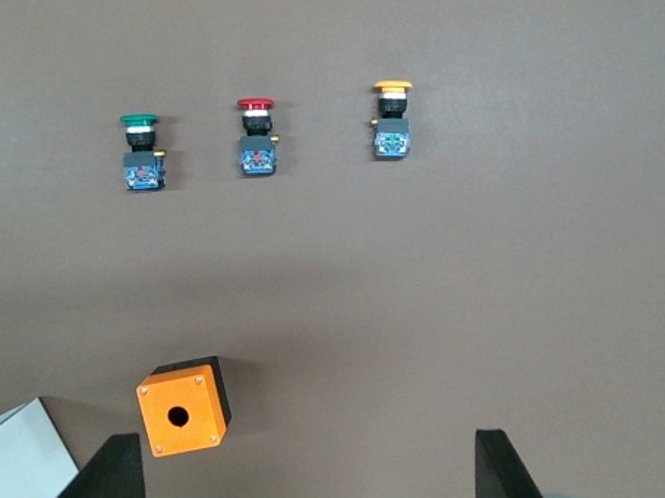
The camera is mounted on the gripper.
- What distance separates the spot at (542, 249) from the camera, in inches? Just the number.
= 24.3
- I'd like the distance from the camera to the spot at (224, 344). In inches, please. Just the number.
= 25.3
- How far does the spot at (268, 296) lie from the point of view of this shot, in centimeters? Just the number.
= 63.4
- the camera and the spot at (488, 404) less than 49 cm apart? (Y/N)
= N
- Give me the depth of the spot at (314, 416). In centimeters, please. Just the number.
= 65.1
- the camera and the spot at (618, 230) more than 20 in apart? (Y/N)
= Y
